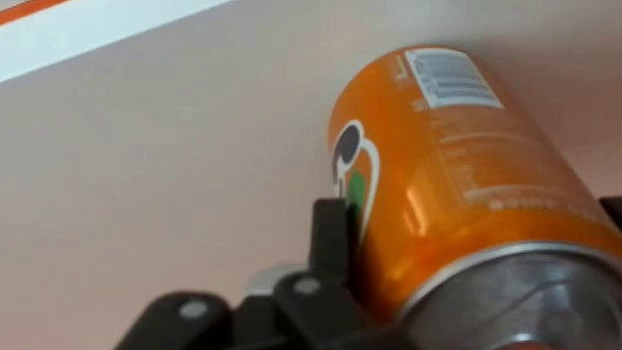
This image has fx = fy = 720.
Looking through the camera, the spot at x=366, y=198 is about 157 mm away.
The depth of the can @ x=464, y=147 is 150 mm.
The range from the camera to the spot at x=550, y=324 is 132 mm.
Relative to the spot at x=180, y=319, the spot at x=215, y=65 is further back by 92 mm.
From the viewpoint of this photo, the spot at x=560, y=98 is 229 mm away.
